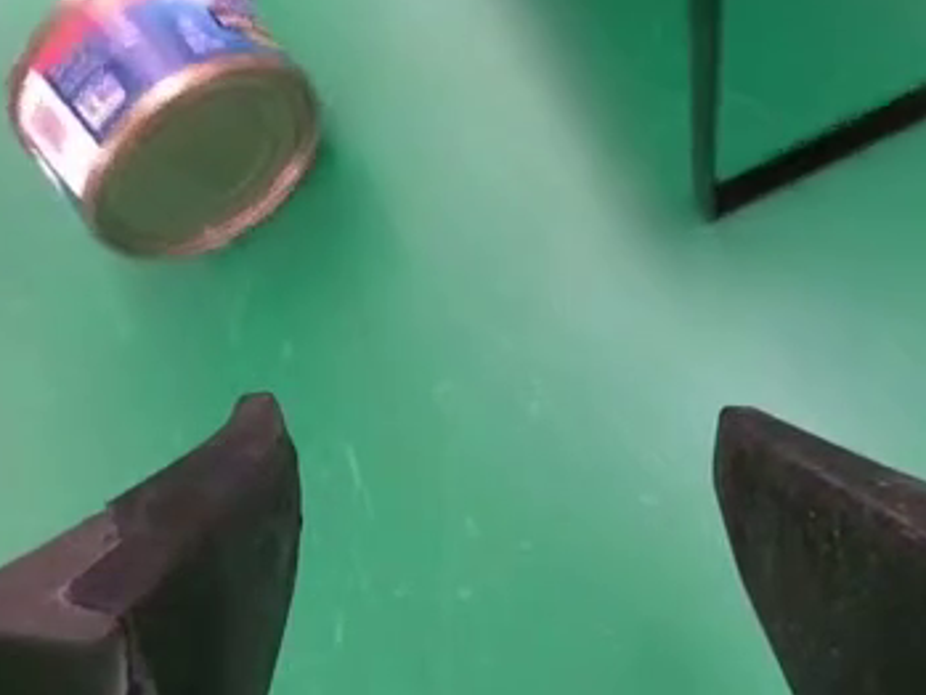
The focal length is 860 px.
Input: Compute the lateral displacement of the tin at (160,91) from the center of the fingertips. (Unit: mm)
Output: left: 85 mm
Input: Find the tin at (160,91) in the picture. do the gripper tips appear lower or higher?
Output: lower
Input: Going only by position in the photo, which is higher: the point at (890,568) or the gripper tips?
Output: the gripper tips
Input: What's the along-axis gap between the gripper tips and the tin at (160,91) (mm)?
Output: 139 mm
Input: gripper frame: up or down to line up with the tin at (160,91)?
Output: up
